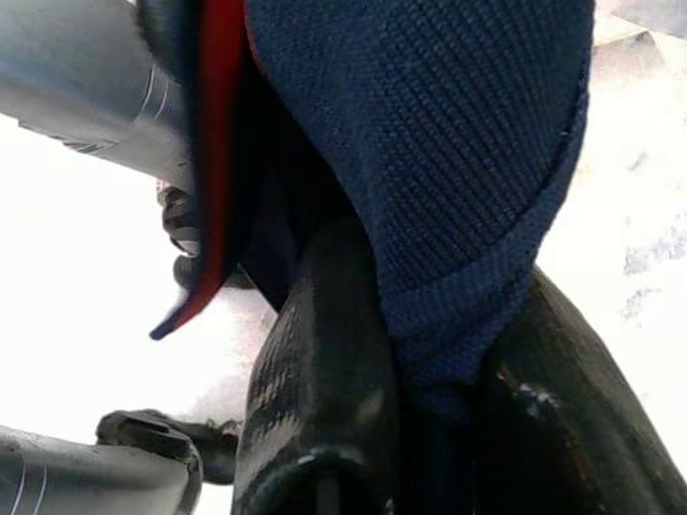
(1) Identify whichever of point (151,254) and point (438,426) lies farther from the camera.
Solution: point (151,254)
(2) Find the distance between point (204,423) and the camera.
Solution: approximately 28 inches
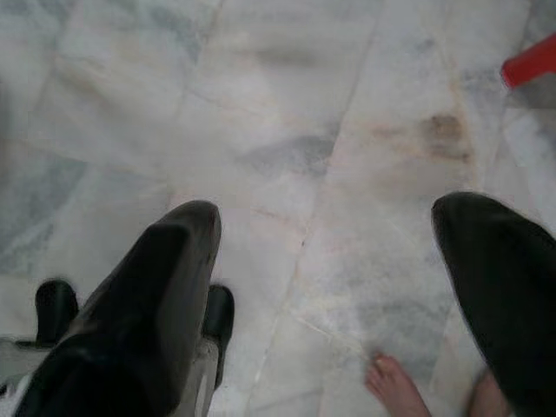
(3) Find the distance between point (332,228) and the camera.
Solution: approximately 26 inches
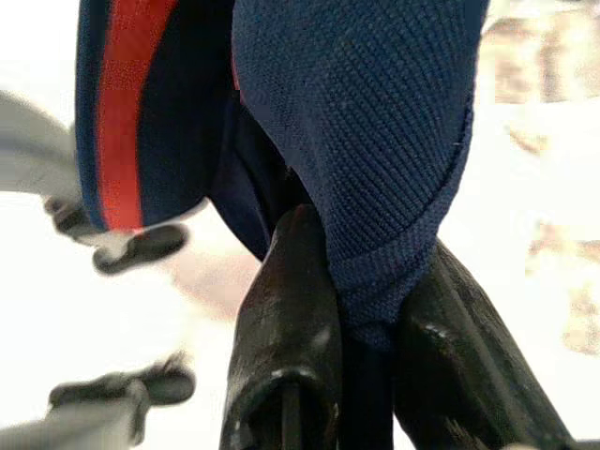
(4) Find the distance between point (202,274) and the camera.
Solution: approximately 28 inches
